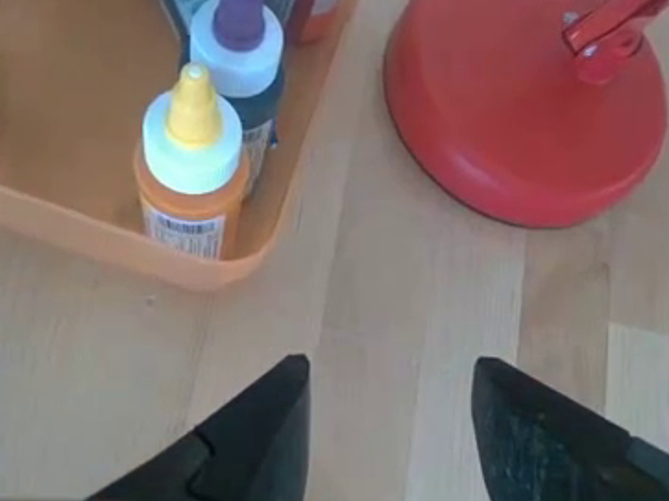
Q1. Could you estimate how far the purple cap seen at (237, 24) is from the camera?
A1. 16.6 cm or so.

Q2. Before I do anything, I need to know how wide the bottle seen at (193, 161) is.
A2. Roughly 3.0 cm.

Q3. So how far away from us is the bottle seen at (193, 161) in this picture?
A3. It's 16.2 cm away.

